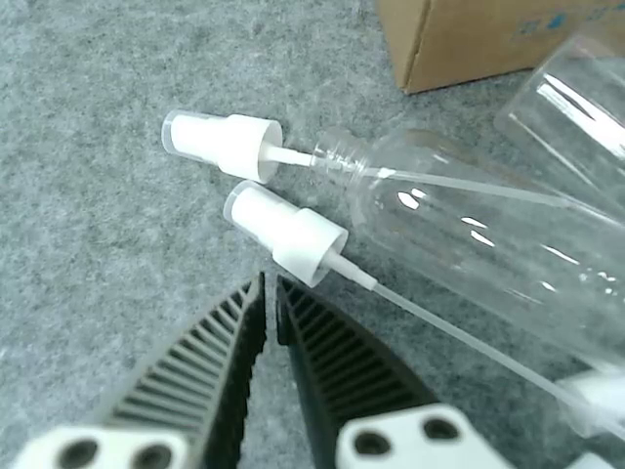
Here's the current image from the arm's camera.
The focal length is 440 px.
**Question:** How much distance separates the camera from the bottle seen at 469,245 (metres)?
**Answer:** Around 0.156 metres.

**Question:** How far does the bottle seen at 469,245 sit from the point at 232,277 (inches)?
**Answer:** Around 3.6 inches.

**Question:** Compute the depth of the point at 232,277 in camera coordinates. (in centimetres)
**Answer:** Around 17.9 centimetres.

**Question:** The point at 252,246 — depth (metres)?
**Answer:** Around 0.182 metres.

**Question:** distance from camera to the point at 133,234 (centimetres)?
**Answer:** Around 18.9 centimetres.

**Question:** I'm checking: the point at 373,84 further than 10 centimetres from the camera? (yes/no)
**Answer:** Yes.

